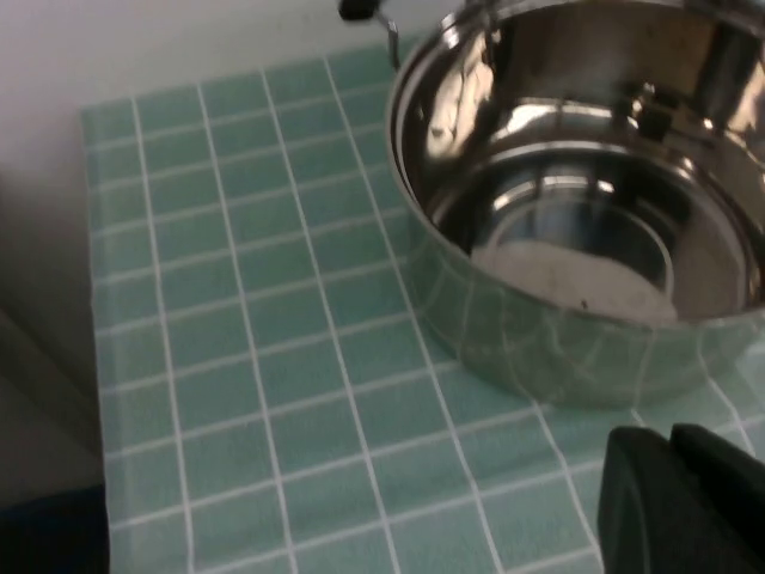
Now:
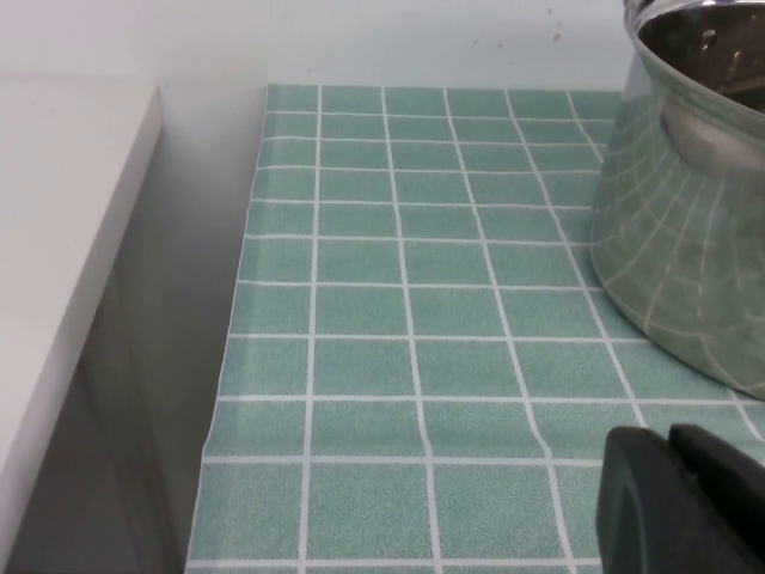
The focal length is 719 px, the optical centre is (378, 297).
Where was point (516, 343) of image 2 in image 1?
[356, 394]
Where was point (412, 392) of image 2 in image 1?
[273, 475]
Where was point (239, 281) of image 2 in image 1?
[102, 391]
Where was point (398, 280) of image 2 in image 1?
[246, 349]
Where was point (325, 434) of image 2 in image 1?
[205, 543]
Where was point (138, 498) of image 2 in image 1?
hidden
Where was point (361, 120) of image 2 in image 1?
[184, 138]
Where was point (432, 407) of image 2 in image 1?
[290, 486]
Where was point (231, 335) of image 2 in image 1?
[107, 454]
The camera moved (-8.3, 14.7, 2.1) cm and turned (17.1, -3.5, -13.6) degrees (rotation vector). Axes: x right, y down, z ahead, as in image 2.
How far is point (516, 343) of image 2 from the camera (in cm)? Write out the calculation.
Match in image 1: (356, 394)
Lens distortion: small
With the camera's turn undone = (356, 394) rotated by (-17.1, 3.5, 13.6) degrees = (349, 623)
Parallax in y = 623 - 343 = 280 px
Pixels from centre = 623 - 297 = 326 px
Depth = (focal length * move down - pixels from centre * move ahead) / parallax = (719 * 14.7 - 326 * 2.1) / 280 = (10569.3 - 684.6) / 280 = 9884.7 / 280 = 35.3 cm
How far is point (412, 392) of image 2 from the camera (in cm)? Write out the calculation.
Match in image 1: (273, 475)
Lens distortion: small
With the camera's turn undone = (273, 475) rotated by (-17.1, 3.5, 13.6) degrees = (237, 694)
Parallax in y = 694 - 392 = 302 px
Pixels from centre = 694 - 297 = 397 px
Depth = (focal length * move down - pixels from centre * move ahead) / parallax = (719 * 14.7 - 397 * 2.1) / 302 = (10569.3 - 833.7) / 302 = 9735.6 / 302 = 32.2 cm
